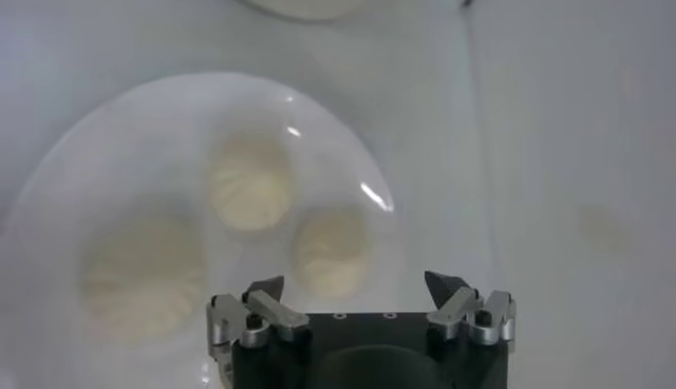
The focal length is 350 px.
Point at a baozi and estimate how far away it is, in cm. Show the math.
Location: (333, 251)
Endpoints: (331, 208), (331, 298)
Size in the image = 298 - 208 = 90 px
True size ≈ 8.8 cm
Depth = focal length · true size / size in the image = 350 · 8.8 / 90 = 34.2 cm
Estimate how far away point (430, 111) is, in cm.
48.9
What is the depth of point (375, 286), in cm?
36.4
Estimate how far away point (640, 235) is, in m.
0.373
